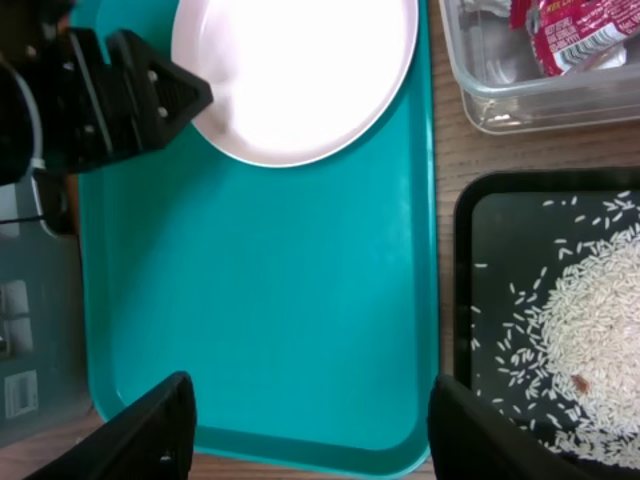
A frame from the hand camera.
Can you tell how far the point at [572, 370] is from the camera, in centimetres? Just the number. 27.0
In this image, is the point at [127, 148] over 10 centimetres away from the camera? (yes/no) yes
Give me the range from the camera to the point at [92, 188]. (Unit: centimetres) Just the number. 38.2
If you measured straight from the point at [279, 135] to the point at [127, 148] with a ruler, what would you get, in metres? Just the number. 0.122
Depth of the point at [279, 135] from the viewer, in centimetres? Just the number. 32.1
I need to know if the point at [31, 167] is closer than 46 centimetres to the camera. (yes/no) yes
